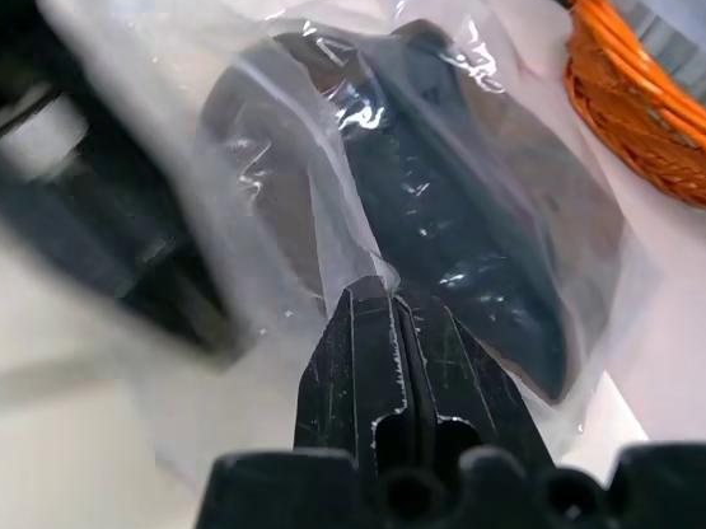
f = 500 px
Would pixel (x=665, y=350) be farther from the viewpoint than pixel (x=126, y=412)? (yes/no)

yes

For this image, determine the depth of pixel (x=138, y=406). In mm, please.

164 mm

Let me know how far beyond pixel (x=411, y=322) pixel (x=48, y=500) sits along the viewing direction. In mm, please.

62 mm

When you look at this picture and think about how far things are from the camera, which would you say is nearer, pixel (x=55, y=504) or pixel (x=643, y=132)?

pixel (x=55, y=504)

Pixel (x=138, y=406) to pixel (x=48, y=500), how far in mm?

35 mm

In the actual world, pixel (x=411, y=322) is how far from pixel (x=643, y=132) in mm?

325 mm

How far does pixel (x=126, y=412) sit from pixel (x=665, y=350) in mm?

277 mm

